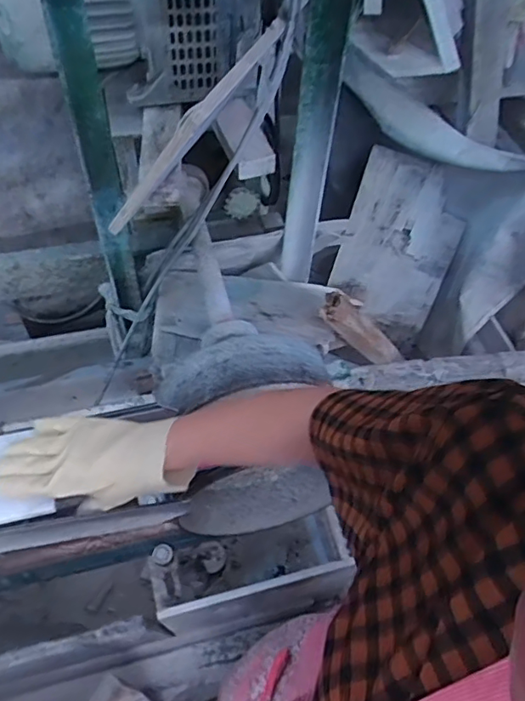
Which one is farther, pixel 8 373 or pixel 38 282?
pixel 8 373

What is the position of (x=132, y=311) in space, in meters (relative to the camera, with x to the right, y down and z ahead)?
(-0.263, -0.078, 1.102)

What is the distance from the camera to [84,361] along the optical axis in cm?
147.4

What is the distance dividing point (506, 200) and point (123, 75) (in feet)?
3.131

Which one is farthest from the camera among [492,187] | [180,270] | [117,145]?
[492,187]

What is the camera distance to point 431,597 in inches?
10.29

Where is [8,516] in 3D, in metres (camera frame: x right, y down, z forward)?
(-0.266, 0.174, 0.569)

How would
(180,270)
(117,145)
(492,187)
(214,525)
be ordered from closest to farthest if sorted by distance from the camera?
(214,525) → (117,145) → (180,270) → (492,187)

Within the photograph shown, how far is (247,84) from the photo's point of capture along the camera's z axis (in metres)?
1.052

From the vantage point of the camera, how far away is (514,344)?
1479mm

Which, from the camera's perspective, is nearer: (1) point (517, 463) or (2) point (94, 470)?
(1) point (517, 463)

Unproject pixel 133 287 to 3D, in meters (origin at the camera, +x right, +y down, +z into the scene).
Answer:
(-0.266, -0.129, 1.123)

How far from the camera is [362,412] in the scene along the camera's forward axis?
376mm

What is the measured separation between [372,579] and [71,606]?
1112 mm

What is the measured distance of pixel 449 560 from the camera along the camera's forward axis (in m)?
0.257

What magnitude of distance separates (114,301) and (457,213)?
0.938 metres

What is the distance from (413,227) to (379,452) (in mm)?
1314

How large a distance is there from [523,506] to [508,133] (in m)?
1.824

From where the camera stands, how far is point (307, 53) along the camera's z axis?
33.57 inches

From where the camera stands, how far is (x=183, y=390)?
73.1 cm

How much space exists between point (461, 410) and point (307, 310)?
2.942ft

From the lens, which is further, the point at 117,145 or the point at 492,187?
the point at 492,187

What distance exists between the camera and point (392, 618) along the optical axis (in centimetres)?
28.3
